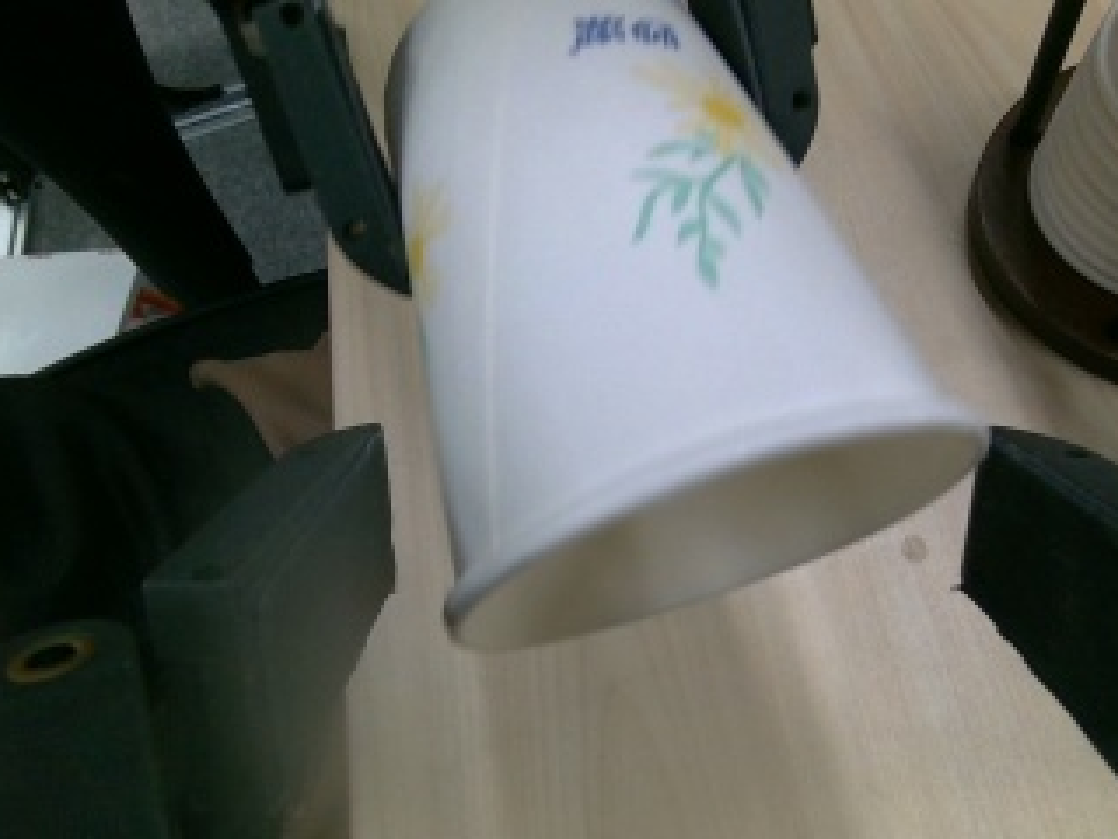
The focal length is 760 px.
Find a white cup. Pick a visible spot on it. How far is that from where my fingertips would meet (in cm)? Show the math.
Where the fingertips would meet: at (669, 462), depth ~ 11.2 cm
White cup: at (700, 424), depth ~ 6.6 cm
Ahead = object depth - fingertip depth = 6.6 - 11.2 = -4.6 cm
Right of the fingertips ~ -0.1 cm
Down from the fingertips ~ -0.6 cm
Total distance = sqrt(ahead**2 + right**2 + down**2) = sqrt((-4.6)**2 + (-0.1)**2 + (-0.6)**2) = 4.6 cm
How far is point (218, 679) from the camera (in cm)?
6.1
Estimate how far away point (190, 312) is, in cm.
45.7
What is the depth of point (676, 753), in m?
0.178
